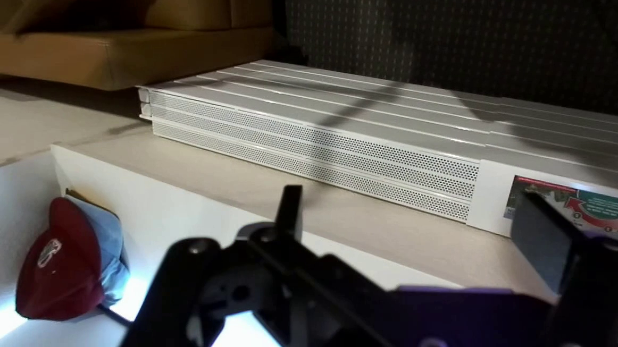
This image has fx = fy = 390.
Need the red cap at (61, 262)'s length. [centimeters] Roughly is fine. Return JSON. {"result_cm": 23}
Can you measure the red cap at (61, 262) to the radiator at (340, 108) (centimeters)? Roughly is fine. Return JSON. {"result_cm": 61}
